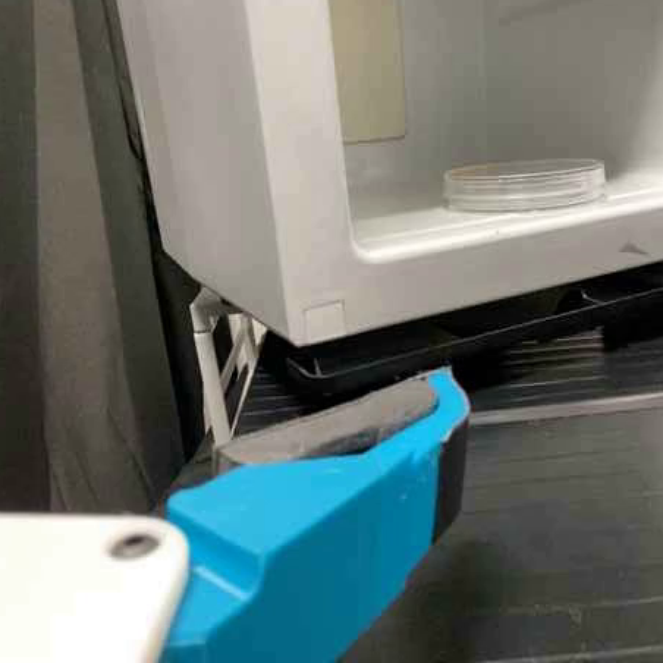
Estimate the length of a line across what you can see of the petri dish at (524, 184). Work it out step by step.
Physical span ~ 8.8 cm
Opposite edges: (443, 190), (604, 182)
Apparent span = sqrt((604 - 443)**2 + (190 - 182)**2) = 161 px
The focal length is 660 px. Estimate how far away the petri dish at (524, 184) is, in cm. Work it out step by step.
Depth = focal length * physical span / apparent span = 660 * 8.8 / 161 = 36.1 cm
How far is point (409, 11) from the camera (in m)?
0.554
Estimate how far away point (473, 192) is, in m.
0.363
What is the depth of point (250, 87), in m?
0.242
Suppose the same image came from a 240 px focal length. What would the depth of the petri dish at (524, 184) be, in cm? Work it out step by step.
Depth = focal length * physical span / apparent span = 240 * 8.8 / 161 = 13.1 cm
